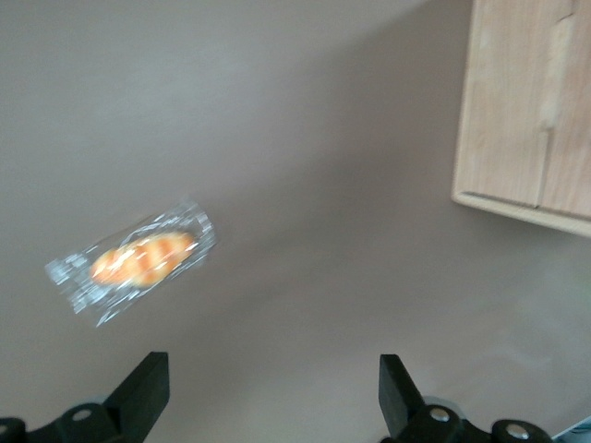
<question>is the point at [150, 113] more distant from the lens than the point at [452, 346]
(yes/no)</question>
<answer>no</answer>
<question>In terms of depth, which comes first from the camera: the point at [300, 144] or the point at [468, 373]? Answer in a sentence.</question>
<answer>Of the point at [300, 144] and the point at [468, 373], the shallower in depth is the point at [300, 144].</answer>
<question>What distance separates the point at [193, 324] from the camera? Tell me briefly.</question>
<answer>The point at [193, 324] appears at a camera distance of 0.524m.</answer>
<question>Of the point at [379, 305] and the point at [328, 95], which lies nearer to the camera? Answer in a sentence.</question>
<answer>In the comparison between the point at [379, 305] and the point at [328, 95], the closer to the camera is the point at [328, 95].</answer>
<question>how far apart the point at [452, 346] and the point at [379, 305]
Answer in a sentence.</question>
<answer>The point at [379, 305] lies at a distance from the point at [452, 346] of about 0.182m.</answer>
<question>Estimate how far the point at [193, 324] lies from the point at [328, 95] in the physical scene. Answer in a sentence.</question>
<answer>The point at [193, 324] lies at a distance from the point at [328, 95] of about 0.383m.</answer>
